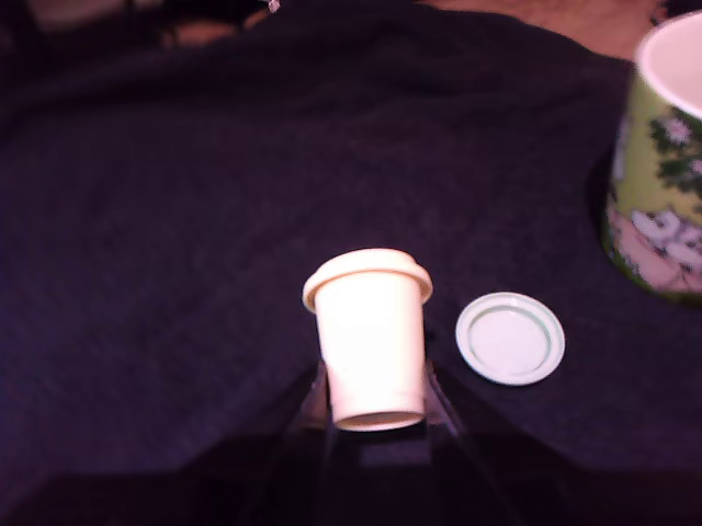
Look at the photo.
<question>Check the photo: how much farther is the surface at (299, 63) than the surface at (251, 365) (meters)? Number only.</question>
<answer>0.118</answer>
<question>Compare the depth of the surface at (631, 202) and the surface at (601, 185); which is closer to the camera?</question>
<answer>surface at (631, 202)</answer>
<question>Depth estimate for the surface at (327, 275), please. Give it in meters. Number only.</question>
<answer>0.126</answer>
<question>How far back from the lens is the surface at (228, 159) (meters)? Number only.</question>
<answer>0.280</answer>
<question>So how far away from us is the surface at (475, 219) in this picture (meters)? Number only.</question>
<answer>0.229</answer>
